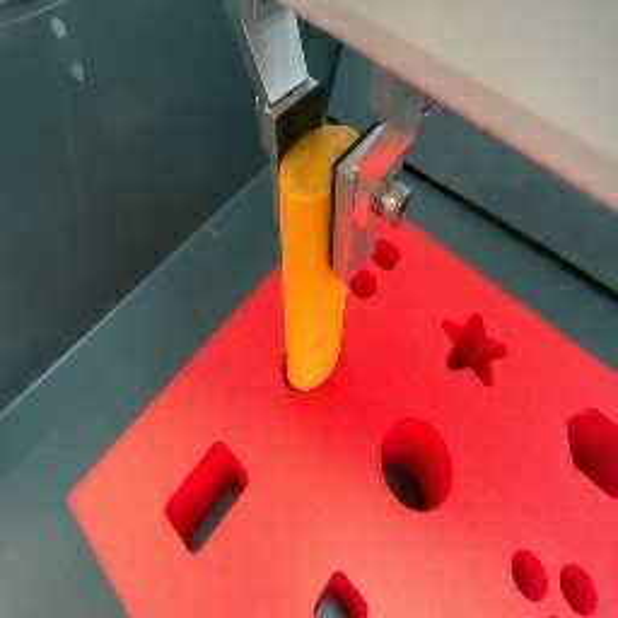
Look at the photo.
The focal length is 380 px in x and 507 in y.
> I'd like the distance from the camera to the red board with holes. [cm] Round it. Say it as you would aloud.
Nineteen centimetres
